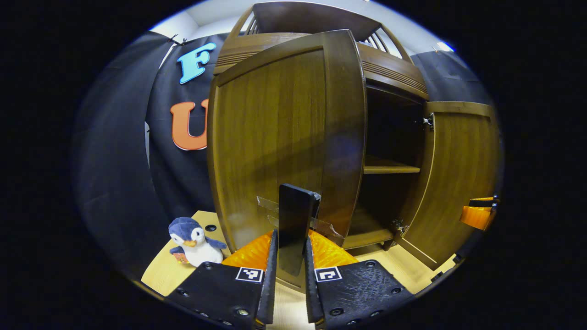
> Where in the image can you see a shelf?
[390, 168]
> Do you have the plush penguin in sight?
Yes.
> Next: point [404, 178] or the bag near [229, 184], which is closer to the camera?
I don't see the bag anywhere in the frame.
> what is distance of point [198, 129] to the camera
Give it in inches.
22.0 inches.
